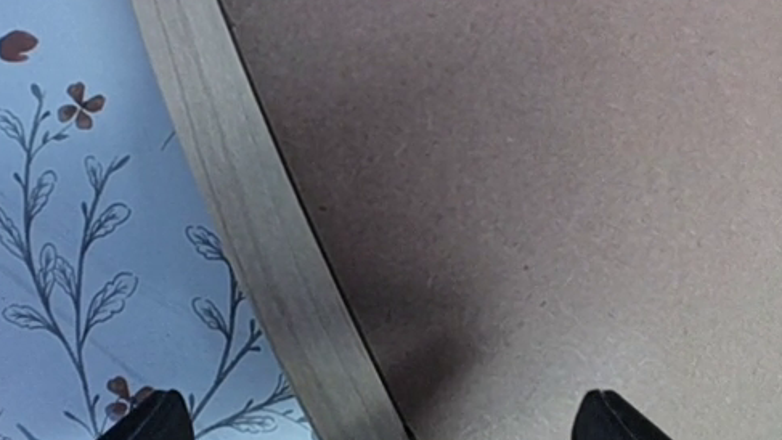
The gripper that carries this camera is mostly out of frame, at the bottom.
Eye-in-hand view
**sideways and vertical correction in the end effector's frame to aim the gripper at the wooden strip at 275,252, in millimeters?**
left: 22 millimeters, up: 23 millimeters

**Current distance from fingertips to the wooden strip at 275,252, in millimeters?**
40 millimeters

